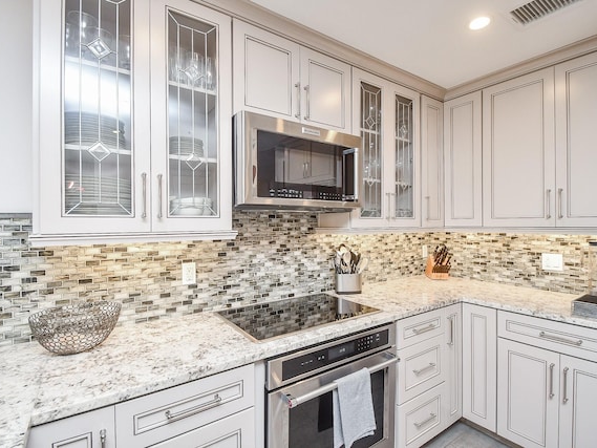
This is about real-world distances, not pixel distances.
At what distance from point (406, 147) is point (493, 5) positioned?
37.4 inches

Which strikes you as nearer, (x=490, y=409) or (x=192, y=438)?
(x=192, y=438)

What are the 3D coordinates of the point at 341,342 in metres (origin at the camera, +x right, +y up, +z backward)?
(0.20, -0.55, -1.48)

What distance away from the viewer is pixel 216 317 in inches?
64.8

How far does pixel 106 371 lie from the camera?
3.51 ft

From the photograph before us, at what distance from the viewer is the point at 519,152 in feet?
7.04

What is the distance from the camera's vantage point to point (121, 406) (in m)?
0.98

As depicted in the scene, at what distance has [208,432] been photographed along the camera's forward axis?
1132 mm

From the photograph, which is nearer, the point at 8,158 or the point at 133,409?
the point at 133,409

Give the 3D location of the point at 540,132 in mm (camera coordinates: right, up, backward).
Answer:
(1566, 590, -2045)

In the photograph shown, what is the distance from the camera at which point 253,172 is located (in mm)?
1476

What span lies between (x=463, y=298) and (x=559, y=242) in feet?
2.67

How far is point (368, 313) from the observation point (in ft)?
5.55

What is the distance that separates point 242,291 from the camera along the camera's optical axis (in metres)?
1.85

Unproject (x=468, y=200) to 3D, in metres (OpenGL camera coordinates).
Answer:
(1.30, 0.18, -2.43)

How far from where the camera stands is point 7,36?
1309mm

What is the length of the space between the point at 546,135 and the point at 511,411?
172cm

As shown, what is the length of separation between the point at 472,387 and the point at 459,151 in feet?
5.55

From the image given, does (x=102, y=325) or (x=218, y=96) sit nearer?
(x=102, y=325)

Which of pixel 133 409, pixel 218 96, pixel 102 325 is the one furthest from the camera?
pixel 218 96

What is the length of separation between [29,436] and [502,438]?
2406mm

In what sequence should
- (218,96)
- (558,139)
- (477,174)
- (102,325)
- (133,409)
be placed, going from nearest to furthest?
(133,409) → (102,325) → (218,96) → (558,139) → (477,174)

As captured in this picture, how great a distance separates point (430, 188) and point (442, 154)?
0.31 metres
